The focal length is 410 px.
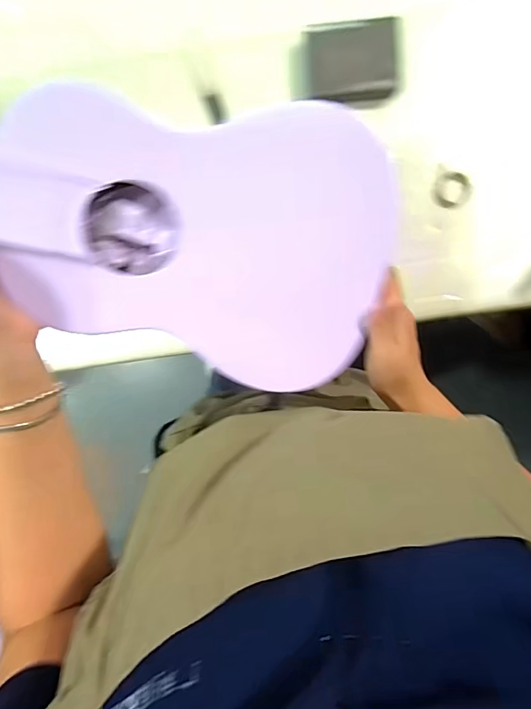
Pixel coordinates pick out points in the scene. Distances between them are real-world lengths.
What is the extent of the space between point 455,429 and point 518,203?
0.45 m

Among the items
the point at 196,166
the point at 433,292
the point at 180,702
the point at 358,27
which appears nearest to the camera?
the point at 180,702

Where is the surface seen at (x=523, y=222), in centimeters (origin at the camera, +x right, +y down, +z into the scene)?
(32.8, -16.7, 52.4)

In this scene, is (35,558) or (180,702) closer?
(180,702)

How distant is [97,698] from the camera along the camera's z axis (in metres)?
0.16

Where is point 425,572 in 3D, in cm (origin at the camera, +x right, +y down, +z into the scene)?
(6.6, 9.0, 17.1)

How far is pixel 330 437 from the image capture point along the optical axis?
0.25 m

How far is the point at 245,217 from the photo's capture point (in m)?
0.31

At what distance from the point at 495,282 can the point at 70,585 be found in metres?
0.51

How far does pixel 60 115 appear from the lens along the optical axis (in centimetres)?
23.8

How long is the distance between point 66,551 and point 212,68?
1.567 ft

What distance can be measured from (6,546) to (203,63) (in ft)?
1.58

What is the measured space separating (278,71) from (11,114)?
31.1 centimetres

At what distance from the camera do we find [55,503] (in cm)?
28.4

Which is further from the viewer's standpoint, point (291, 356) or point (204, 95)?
point (204, 95)

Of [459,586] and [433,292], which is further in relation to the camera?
[433,292]

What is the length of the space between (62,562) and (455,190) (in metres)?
0.51

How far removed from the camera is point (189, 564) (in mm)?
181

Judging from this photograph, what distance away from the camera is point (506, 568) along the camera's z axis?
0.17 meters

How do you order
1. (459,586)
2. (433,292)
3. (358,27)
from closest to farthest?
(459,586) < (358,27) < (433,292)

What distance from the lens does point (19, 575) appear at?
10.71 inches

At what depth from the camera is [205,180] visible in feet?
0.94

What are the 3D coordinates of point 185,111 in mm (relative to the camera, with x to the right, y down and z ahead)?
(-87, -262, 446)
